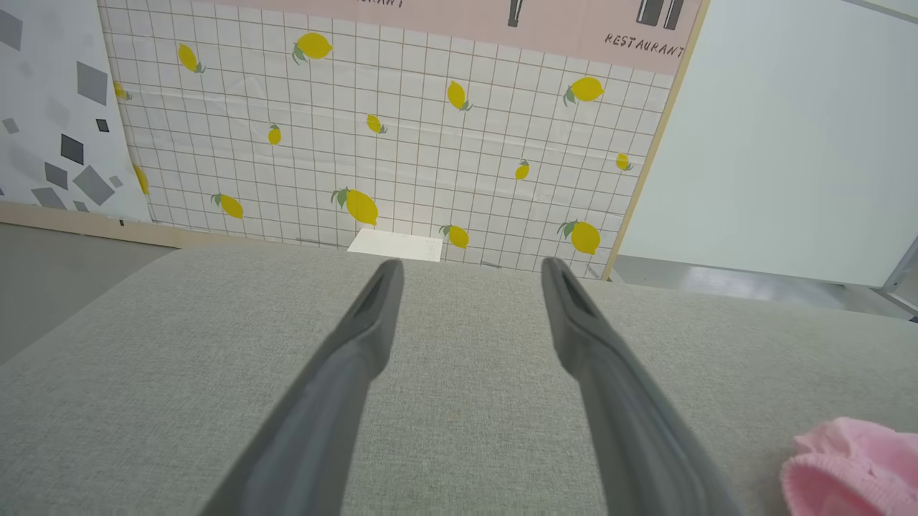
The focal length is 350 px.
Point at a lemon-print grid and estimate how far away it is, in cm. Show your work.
Location: (434, 167)
Edge pixels: (120, 106), (640, 171)
Span in the image = √((640 − 120)² + (171 − 106)²) = 524 px
True span ≈ 123.6 cm
Distance from the camera = focal length × true span ÷ span in the image = 350 × 123.6 ÷ 524 = 82.6 cm
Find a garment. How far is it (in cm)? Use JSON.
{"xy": [840, 491], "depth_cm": 17.4}
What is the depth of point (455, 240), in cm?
92.8
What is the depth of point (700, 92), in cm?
89.8
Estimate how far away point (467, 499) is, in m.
0.186
